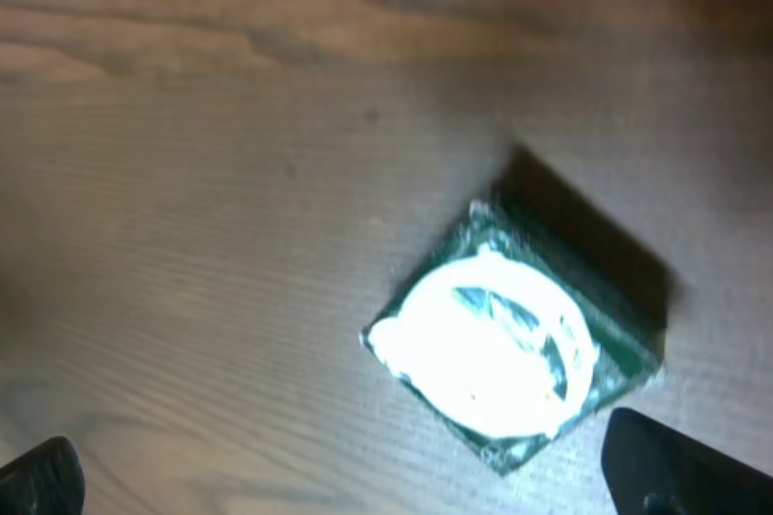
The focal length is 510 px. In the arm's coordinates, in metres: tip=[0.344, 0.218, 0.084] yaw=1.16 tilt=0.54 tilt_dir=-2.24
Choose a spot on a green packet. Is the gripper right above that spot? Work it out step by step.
Green packet: at (509, 337)
Where the gripper would land: (441, 346)
Gap right in the picture ≈ 0.019 m
Gap up in the picture ≈ 0.007 m
Picture right, in the arm's axes = (cos(yaw), sin(yaw)) = (cos(1.16), sin(1.16)) = (0.399, 0.917)
Picture up, in the arm's axes = (-sin(yaw), cos(yaw)) = (-0.917, 0.399)
Move = gap right · picture right + gap up · picture up = 0.019 · (0.399, 0.917) + 0.007 · (-0.917, 0.399) = (0.001, 0.020) m
Target = tip + move = (0.344, 0.218) + (0.001, 0.020) = (0.345, 0.238) m
Distance to move = √(0.001² + 0.020²) = 0.02002 m
Lined up (within 0.02 m)? 0.02002 ≥ 0.02, so no
